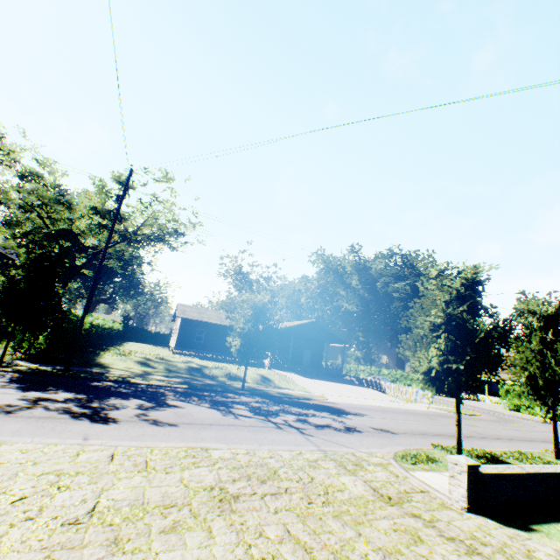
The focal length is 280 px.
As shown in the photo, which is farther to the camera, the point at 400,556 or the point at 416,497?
the point at 416,497

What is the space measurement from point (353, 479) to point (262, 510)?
2686 mm

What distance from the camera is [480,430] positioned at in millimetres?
16781

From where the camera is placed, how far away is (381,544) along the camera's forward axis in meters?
4.07

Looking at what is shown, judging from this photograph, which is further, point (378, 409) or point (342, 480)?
point (378, 409)

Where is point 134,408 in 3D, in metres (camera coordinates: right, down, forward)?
(-5.09, 4.48, 9.78)

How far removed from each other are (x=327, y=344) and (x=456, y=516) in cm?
3026

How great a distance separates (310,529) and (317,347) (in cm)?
3681

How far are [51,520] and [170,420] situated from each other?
18.0 feet

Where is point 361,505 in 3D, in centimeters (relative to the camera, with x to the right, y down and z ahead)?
(158, 434, 539)

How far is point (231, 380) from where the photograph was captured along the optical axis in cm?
2186

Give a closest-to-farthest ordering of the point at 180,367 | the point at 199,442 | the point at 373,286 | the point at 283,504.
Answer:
the point at 283,504, the point at 199,442, the point at 180,367, the point at 373,286

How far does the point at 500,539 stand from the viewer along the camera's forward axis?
15.3 ft

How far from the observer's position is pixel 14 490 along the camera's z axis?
4.15m

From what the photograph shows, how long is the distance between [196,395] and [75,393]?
503 centimetres

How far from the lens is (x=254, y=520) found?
4.36 metres

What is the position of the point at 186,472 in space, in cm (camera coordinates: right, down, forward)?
(-182, 378, 548)

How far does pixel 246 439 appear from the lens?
26.9 ft

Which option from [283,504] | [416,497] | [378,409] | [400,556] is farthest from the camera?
[378,409]

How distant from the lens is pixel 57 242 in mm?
21281

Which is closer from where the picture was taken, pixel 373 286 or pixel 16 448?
pixel 16 448

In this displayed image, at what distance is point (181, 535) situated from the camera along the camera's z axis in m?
3.74

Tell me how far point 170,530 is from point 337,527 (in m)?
2.53
